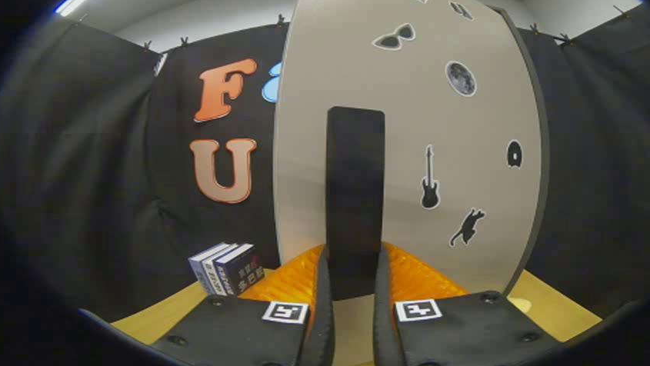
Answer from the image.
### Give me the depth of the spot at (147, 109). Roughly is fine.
roughly 89 cm

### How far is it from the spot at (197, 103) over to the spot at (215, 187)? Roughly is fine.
roughly 40 cm

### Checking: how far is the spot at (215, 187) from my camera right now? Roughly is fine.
roughly 90 cm

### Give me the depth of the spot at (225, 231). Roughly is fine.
roughly 92 cm

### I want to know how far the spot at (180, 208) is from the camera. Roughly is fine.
roughly 97 cm

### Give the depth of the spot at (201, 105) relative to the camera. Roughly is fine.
roughly 90 cm

